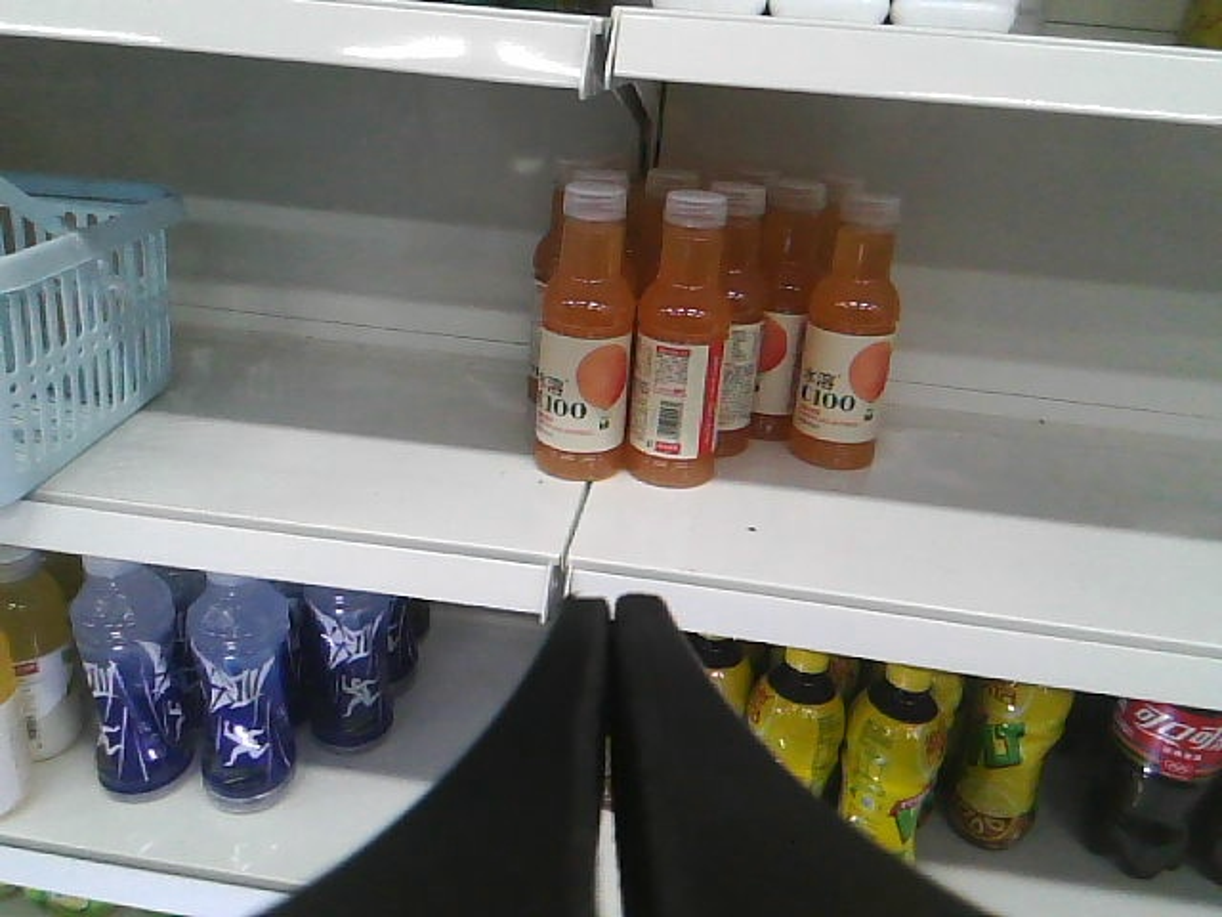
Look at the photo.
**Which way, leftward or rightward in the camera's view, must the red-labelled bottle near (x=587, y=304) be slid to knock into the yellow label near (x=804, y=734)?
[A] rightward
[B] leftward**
A

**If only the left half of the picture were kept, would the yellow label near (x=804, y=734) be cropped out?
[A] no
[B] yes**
B

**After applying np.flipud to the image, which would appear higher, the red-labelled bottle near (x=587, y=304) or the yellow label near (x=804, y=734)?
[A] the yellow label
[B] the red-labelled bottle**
A

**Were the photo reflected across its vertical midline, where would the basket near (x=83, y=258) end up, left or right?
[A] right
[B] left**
A

